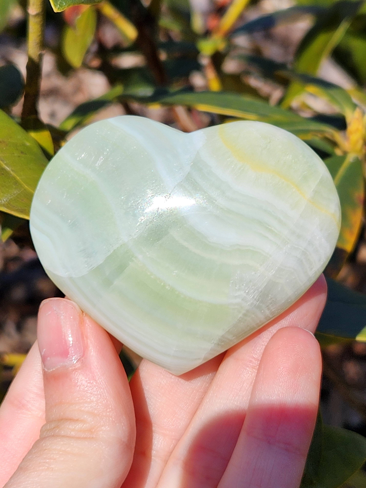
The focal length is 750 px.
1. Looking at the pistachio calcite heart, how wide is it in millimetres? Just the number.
72
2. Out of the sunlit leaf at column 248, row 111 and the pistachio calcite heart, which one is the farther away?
sunlit leaf
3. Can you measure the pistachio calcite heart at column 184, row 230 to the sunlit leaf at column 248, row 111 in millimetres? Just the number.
64
